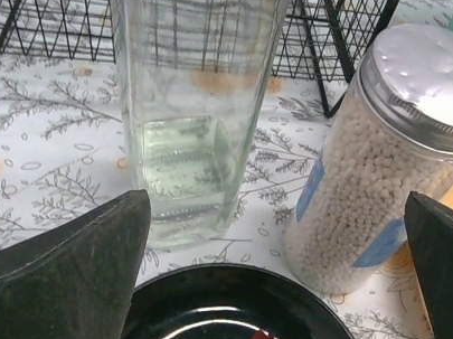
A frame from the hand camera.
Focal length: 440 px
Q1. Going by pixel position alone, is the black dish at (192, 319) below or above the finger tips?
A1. Below.

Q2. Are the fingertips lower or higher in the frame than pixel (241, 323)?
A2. Higher.

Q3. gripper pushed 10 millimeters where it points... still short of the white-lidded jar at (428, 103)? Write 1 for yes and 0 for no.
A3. 1

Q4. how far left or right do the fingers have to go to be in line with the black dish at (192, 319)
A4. Left: 0.044 meters.

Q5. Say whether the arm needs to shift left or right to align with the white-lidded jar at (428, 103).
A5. Right.

